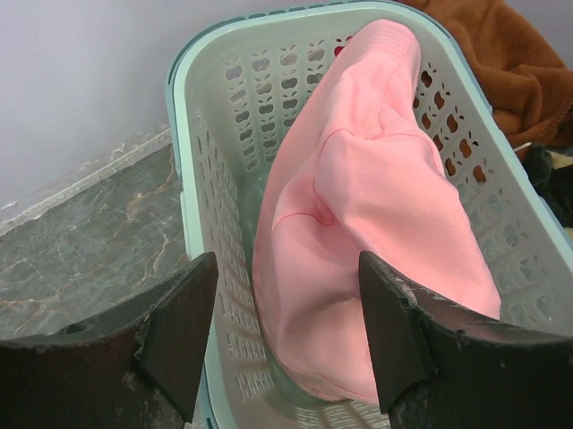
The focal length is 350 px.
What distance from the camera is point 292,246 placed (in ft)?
0.573

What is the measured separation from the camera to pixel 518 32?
38.5cm

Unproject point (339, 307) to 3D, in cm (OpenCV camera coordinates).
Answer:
(2.2, 4.3, 16.3)

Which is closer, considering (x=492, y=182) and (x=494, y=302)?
(x=494, y=302)

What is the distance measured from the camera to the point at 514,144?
383 millimetres

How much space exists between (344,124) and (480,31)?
319 mm

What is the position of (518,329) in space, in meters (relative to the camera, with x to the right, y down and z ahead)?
(0.047, 0.024, 0.071)

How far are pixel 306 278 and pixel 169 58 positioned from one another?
28.3 cm

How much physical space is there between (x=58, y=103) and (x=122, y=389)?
1.057 feet

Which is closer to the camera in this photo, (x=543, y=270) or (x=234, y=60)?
(x=543, y=270)

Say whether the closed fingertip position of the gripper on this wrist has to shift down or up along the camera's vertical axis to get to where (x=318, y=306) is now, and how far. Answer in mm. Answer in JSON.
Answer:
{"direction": "down", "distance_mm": 24}

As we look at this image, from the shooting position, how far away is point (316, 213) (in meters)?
0.183

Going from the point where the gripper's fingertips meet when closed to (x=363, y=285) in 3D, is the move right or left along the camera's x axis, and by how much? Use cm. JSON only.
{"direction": "right", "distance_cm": 3.1}

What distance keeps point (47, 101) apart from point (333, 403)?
0.351 metres

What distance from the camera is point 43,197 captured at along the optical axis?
363mm

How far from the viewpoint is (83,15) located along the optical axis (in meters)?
0.266

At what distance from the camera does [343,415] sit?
0.810 ft

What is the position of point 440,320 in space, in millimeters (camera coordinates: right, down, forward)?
(33, 24, 78)

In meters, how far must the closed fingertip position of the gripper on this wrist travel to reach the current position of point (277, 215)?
0.045

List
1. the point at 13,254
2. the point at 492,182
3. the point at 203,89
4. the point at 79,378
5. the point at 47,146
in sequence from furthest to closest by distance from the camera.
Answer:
the point at 13,254
the point at 47,146
the point at 203,89
the point at 492,182
the point at 79,378

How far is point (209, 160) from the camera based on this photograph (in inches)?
10.37

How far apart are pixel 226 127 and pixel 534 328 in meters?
0.262

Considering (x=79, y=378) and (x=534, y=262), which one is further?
(x=534, y=262)

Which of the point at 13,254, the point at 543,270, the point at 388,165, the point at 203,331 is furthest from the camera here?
the point at 13,254

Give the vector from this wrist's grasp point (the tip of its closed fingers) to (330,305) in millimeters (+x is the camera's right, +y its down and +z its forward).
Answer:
(20, 23, 13)

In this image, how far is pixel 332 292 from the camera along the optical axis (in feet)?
0.518

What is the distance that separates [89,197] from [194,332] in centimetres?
33.3
